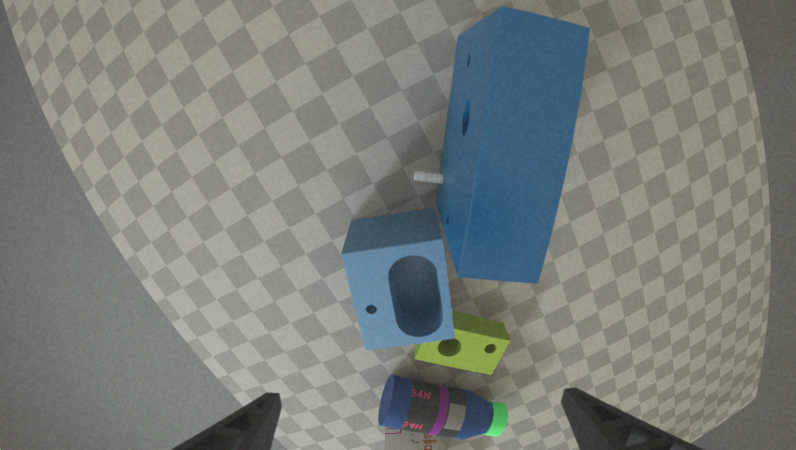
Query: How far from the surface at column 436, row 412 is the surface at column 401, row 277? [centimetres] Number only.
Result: 11.5
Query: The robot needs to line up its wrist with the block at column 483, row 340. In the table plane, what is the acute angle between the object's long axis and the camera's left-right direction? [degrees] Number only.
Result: 17
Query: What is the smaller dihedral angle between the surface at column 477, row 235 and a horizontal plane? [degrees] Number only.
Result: 0
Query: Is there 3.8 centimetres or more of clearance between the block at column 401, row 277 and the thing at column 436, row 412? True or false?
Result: true
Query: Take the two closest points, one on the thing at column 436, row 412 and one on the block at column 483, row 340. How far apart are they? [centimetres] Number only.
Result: 2.8
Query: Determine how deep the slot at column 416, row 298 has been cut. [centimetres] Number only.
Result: 3.0
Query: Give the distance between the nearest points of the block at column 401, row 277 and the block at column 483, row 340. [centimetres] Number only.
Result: 0.6
